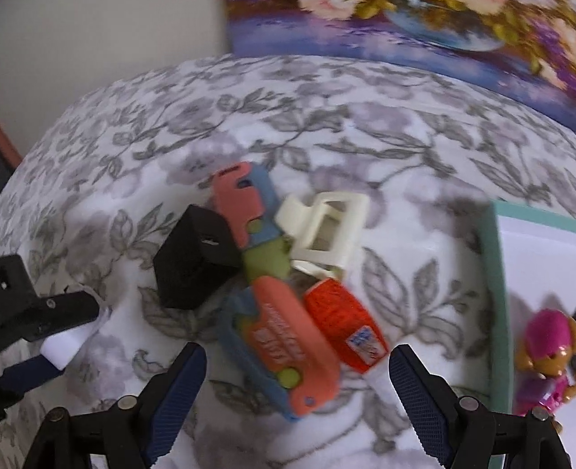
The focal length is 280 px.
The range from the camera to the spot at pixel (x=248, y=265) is 16 cm.
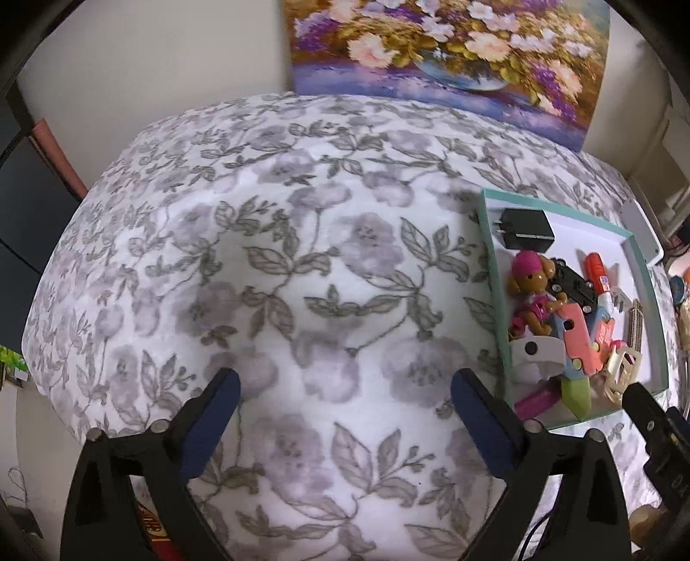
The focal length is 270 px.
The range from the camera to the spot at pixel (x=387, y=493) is 16 cm.
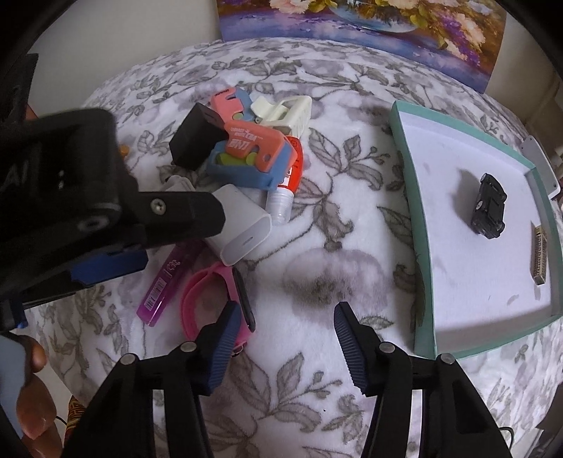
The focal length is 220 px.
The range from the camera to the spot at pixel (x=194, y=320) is 14 cm.
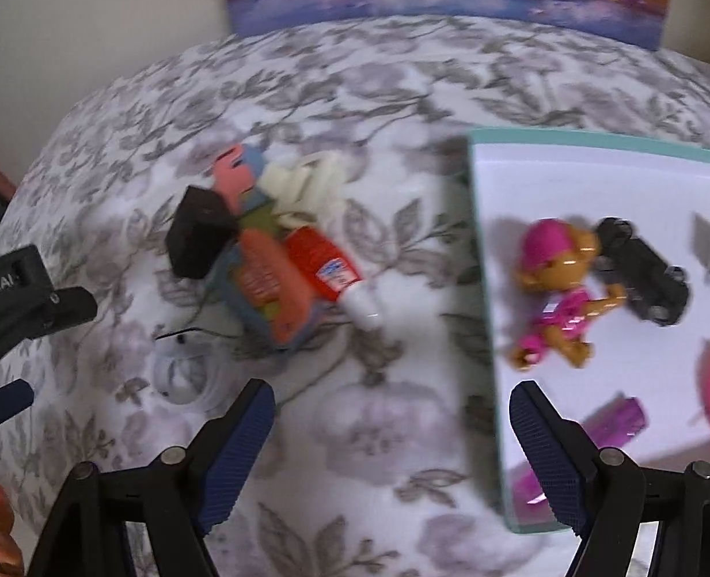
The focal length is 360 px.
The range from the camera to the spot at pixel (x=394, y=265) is 21 cm.
